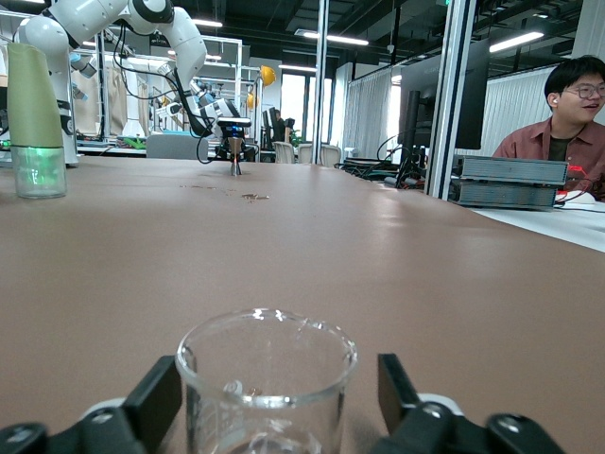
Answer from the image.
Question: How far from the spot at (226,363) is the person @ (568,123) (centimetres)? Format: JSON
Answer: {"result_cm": 144.9}

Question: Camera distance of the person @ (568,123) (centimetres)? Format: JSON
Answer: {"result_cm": 119.9}

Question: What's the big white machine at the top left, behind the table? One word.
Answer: Robot

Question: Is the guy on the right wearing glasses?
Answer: Yes, he is

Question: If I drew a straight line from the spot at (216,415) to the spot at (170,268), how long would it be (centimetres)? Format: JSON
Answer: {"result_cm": 24.4}

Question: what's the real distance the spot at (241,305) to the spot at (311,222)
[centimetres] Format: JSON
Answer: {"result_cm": 30.3}

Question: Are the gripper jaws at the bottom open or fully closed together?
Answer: Open

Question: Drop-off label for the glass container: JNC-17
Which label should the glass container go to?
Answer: JNC-17

